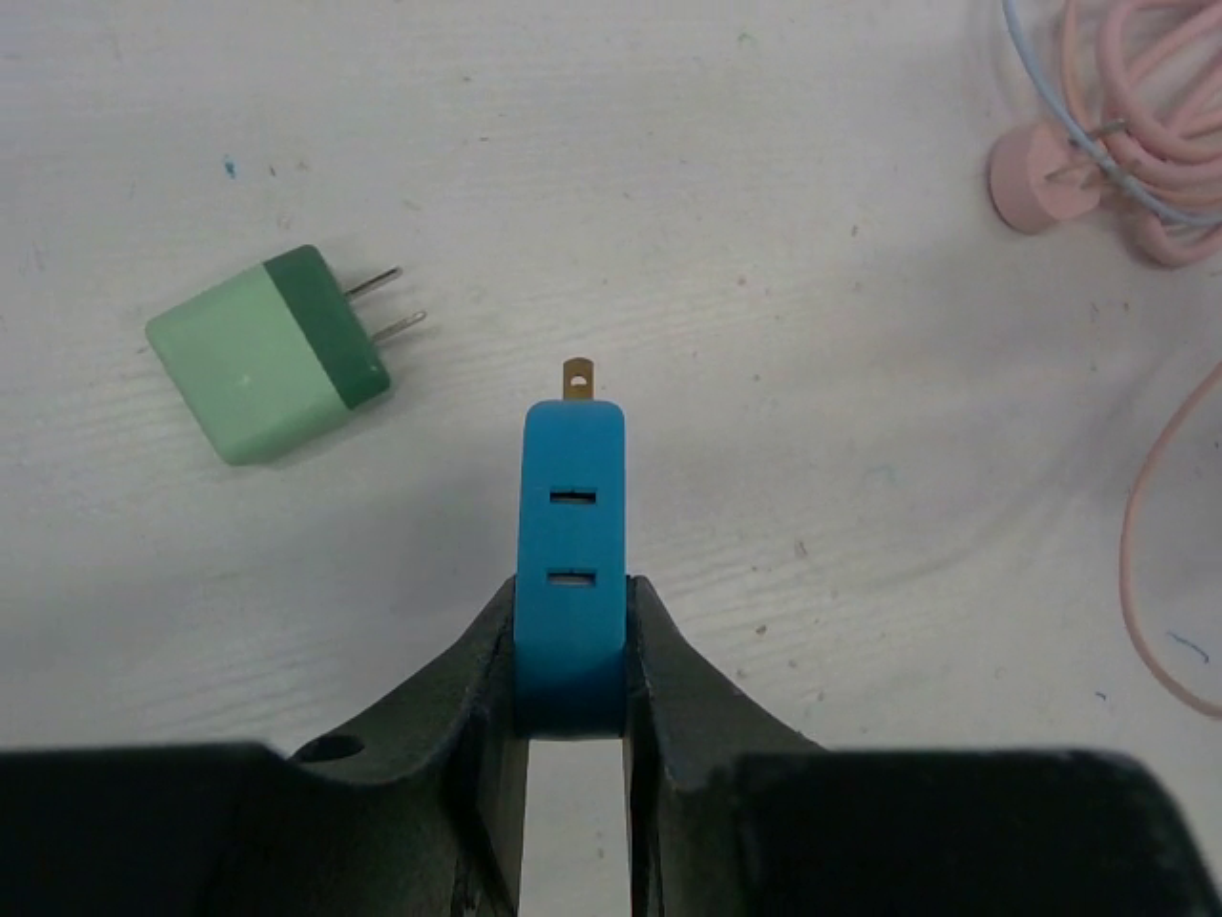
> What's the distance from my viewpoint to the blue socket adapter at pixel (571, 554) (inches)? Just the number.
4.5
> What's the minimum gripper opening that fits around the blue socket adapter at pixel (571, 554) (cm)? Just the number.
1.6
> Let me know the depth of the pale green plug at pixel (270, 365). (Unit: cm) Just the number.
17.6
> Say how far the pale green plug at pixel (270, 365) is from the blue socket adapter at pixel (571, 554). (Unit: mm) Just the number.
105
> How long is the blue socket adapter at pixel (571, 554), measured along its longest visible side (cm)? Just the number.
5.2
